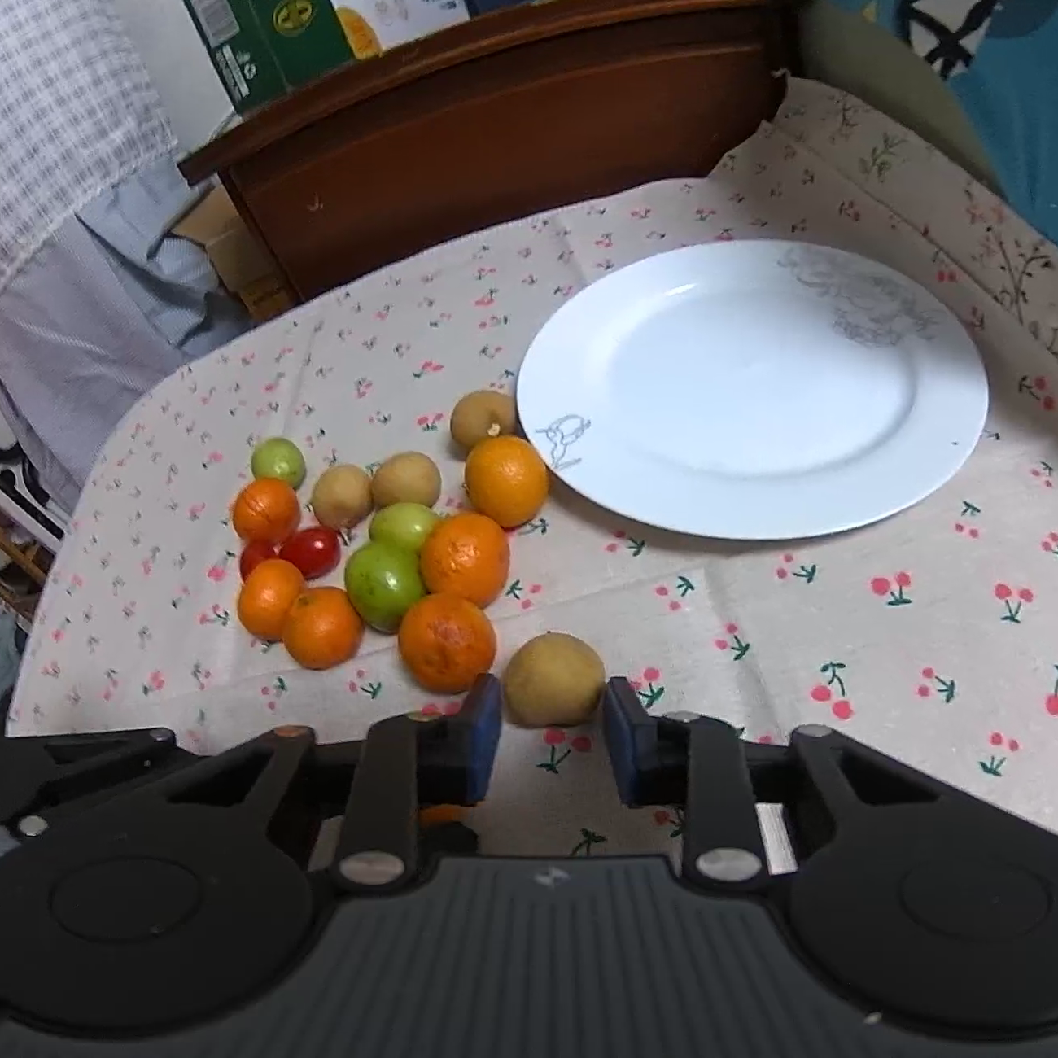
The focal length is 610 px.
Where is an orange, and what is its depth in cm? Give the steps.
Location: (446, 637)
Opposite edges: (411, 673), (480, 610)
Span in pixels = sqrt((480 - 411)**2 + (673 - 610)**2) = 93 px
Real span ~ 3.0 cm
Depth = focal length * real span / span in pixels = 610 * 3.0 / 93 = 19.7 cm
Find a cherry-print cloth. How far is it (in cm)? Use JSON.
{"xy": [1012, 637], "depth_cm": 14.7}
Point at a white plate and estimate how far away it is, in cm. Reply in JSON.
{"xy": [731, 391], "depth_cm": 24.1}
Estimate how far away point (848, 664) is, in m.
0.163
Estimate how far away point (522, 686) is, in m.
0.169
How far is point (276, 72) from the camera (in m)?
0.309
